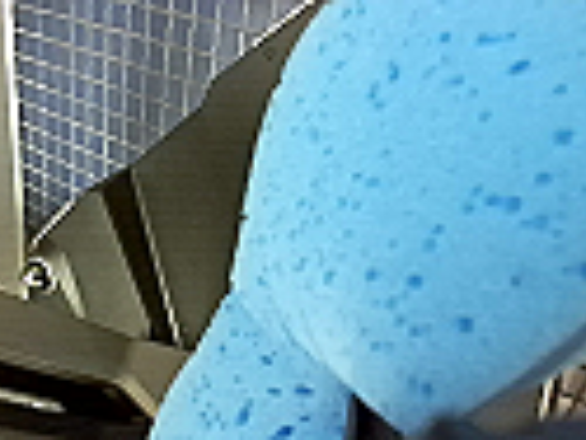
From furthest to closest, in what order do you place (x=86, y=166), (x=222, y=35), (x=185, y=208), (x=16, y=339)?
(x=86, y=166) → (x=222, y=35) → (x=185, y=208) → (x=16, y=339)

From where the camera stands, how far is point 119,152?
85.4 centimetres

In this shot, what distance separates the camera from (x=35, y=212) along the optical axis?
1.075 meters

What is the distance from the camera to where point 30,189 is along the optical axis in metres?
1.057

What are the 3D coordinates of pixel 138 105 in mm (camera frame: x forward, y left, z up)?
(793, 291, 217)

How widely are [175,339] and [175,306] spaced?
0.041 metres

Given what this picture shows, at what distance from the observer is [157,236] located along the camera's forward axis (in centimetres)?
49.3

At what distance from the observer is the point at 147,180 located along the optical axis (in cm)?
49.2

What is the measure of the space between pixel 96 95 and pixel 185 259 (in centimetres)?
55.6

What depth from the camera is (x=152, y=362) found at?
0.291 meters

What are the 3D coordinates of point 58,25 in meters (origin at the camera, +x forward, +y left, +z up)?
(0.848, 0.469, 0.390)

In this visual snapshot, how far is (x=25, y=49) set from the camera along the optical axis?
92.1cm

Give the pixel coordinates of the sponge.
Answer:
(461, 198)

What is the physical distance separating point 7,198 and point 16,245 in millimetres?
121

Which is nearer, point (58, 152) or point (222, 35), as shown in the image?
point (222, 35)

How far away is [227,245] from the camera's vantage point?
1.358ft

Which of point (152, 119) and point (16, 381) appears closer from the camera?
point (16, 381)

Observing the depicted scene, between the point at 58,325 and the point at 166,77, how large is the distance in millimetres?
575
